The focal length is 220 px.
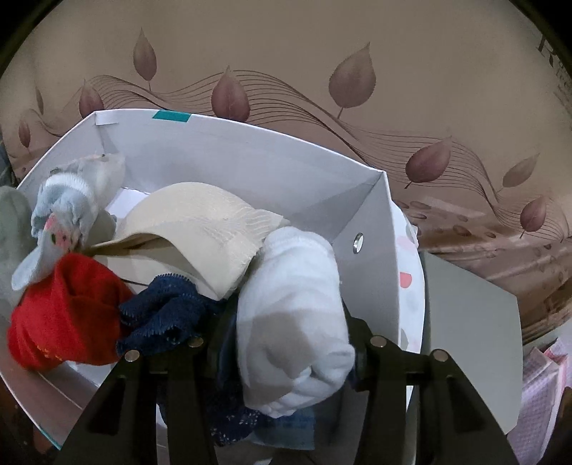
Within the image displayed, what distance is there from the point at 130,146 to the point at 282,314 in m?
0.223

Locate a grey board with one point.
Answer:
(472, 321)

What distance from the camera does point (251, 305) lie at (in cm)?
9.2

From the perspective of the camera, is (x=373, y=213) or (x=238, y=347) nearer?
(x=238, y=347)

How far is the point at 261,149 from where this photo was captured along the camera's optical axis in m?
0.162

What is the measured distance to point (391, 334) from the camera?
0.095m

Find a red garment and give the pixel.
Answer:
[67,314]

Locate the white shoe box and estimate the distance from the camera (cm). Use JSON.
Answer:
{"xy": [250, 150], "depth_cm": 16.5}

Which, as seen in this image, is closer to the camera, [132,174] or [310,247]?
[310,247]

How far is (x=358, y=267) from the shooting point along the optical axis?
165 mm

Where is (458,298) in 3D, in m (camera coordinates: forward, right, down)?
(0.307, 0.321, 0.103)

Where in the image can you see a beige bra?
(200, 229)

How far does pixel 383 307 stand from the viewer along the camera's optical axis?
112mm

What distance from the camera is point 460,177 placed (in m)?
0.250

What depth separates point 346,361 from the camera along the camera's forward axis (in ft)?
0.229

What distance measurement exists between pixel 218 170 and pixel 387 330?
0.181 meters

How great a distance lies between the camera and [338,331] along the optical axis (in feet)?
0.260

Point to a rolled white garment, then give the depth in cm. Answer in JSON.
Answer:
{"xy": [292, 303], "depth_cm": 8.4}

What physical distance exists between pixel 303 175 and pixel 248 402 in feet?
0.531

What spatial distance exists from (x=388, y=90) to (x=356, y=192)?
149 mm

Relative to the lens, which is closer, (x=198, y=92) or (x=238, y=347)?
(x=238, y=347)

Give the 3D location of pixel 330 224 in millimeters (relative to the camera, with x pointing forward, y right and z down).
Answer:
(218, 45, -18)
